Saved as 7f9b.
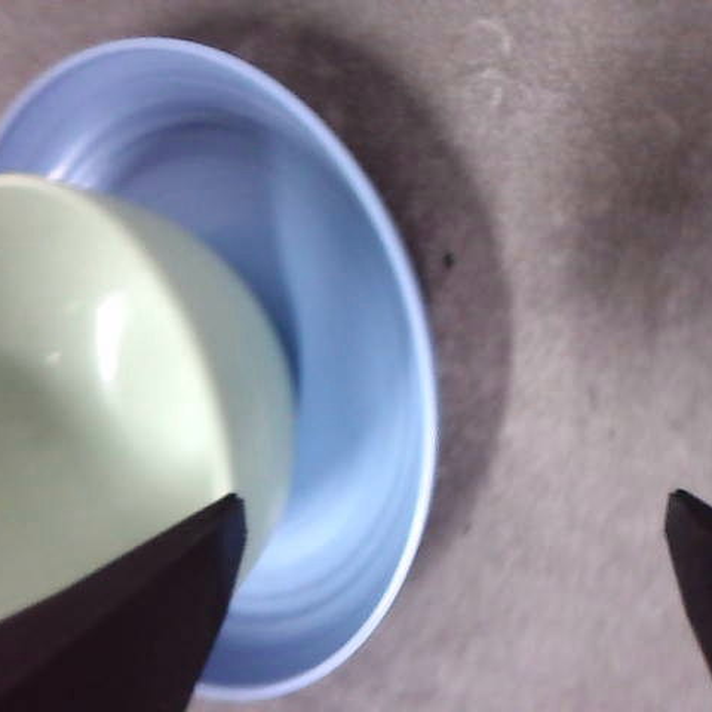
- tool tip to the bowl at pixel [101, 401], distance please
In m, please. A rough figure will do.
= 0.17
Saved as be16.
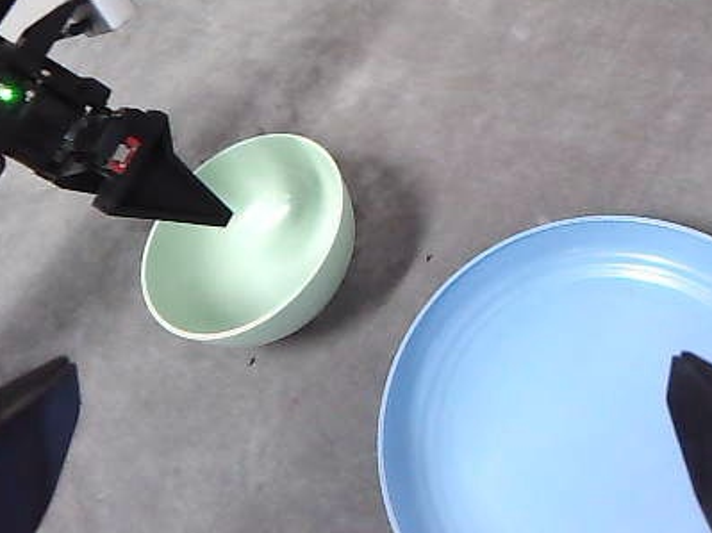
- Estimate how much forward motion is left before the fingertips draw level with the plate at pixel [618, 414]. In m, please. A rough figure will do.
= 0.20
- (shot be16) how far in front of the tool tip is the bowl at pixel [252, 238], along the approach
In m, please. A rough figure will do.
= 0.37
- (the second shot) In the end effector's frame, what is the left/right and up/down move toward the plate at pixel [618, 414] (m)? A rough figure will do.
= right by 0.11, then down by 0.16
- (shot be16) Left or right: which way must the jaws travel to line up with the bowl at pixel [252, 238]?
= left
